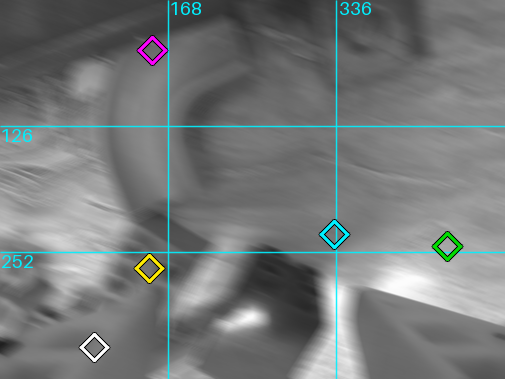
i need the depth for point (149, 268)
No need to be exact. ~0.12 m
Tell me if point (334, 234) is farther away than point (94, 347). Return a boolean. true
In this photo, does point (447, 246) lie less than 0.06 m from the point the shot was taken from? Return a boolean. false
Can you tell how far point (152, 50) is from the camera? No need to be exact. ~0.11 m
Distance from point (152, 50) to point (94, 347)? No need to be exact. ~0.09 m
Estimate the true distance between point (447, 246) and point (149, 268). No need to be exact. ~0.11 m
